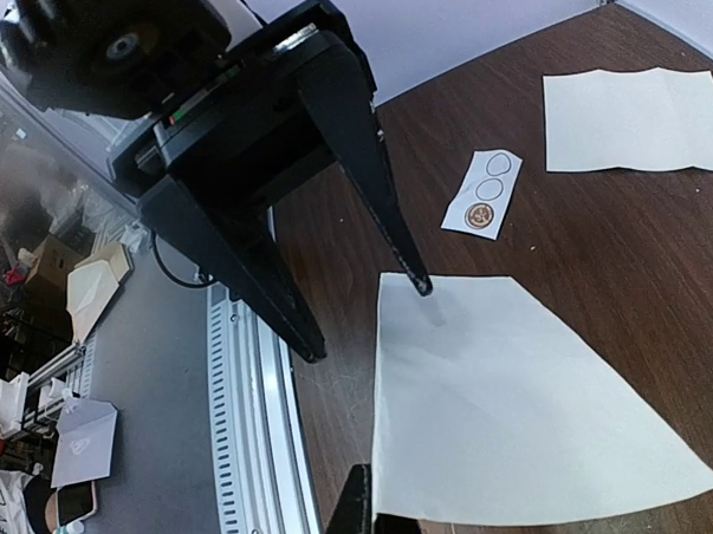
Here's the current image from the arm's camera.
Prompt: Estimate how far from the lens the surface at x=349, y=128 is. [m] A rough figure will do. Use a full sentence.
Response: From where the picture was taken, the surface at x=349, y=128 is about 0.11 m away.

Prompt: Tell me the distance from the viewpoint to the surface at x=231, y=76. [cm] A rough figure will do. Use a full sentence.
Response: The surface at x=231, y=76 lies at roughly 12 cm from the camera.

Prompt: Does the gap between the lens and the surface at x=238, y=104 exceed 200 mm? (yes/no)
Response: no

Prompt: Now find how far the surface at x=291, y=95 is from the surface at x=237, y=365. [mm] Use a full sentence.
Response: The distance from the surface at x=237, y=365 to the surface at x=291, y=95 is 414 mm.

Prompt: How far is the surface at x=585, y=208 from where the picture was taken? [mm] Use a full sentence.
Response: The distance from the camera to the surface at x=585, y=208 is 366 mm.

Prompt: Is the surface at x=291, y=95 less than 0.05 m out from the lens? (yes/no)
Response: no

